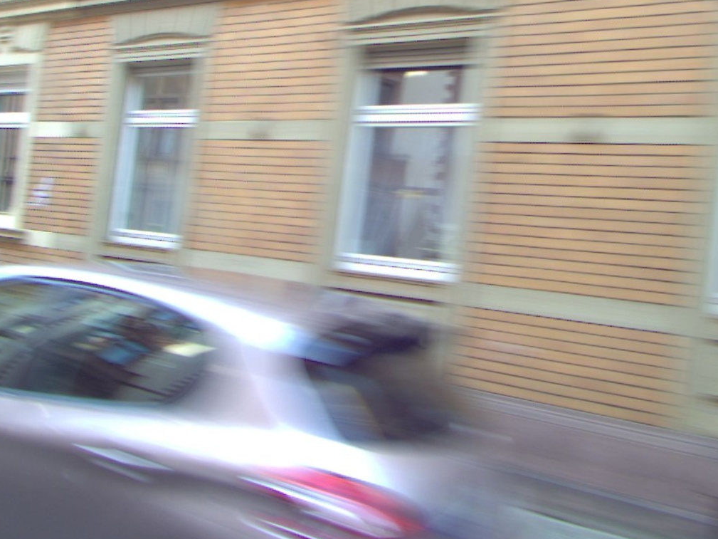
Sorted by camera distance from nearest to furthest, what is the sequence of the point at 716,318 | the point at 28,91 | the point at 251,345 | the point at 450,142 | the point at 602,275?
the point at 251,345 < the point at 716,318 < the point at 602,275 < the point at 450,142 < the point at 28,91

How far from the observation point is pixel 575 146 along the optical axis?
5330mm

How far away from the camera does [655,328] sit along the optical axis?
4.92m

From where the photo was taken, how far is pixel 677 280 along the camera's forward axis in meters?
4.89

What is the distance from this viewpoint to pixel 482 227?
18.3 feet

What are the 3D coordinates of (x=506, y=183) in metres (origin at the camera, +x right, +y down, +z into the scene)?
(1.15, -0.65, 5.54)

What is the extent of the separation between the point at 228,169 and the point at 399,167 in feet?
5.58

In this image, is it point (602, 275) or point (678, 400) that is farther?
point (602, 275)

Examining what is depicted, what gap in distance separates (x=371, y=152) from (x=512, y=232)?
1916mm

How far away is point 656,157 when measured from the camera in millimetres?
5012

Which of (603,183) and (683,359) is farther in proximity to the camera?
(603,183)

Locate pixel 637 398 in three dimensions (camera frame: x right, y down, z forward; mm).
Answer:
(1946, 868, 4927)

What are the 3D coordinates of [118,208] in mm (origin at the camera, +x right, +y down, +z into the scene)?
(-2752, -670, 7995)

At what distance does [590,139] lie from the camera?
206 inches

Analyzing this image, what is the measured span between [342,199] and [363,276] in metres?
0.74

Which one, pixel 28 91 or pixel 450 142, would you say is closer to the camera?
pixel 450 142

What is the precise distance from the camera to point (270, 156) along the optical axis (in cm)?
672

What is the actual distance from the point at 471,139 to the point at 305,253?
1786mm

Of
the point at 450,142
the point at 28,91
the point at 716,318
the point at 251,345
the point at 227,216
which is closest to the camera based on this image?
the point at 251,345

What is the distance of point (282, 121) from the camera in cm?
669

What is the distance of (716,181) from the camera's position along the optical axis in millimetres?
4831

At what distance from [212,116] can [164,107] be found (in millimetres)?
1515

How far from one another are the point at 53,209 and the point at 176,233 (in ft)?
5.09
